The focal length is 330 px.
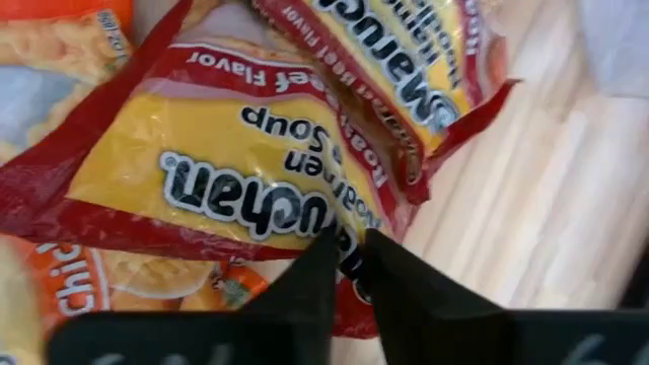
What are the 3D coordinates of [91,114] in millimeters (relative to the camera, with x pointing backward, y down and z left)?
(-91, -20, 65)

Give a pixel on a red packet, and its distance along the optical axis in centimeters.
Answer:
(233, 173), 9.7 centimeters

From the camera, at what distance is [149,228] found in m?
0.091

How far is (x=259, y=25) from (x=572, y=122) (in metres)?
0.234

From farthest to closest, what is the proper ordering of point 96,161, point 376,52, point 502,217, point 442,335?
point 502,217 > point 376,52 > point 96,161 > point 442,335

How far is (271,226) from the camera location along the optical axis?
10.0 cm

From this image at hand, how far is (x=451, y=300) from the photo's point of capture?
2.42 inches

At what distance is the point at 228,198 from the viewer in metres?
0.097

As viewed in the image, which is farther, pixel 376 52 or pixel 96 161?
pixel 376 52

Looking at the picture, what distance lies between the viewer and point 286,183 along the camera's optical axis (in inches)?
4.00

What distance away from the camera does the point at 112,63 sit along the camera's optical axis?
0.103 meters

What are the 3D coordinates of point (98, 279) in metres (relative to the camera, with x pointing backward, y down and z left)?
(-0.102, 0.030, 0.071)

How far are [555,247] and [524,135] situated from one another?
0.322 ft

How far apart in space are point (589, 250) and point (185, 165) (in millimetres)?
316

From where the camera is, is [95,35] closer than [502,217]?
Yes

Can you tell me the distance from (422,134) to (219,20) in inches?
2.99

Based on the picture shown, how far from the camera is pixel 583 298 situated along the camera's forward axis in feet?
0.905

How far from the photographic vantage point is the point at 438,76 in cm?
11.9
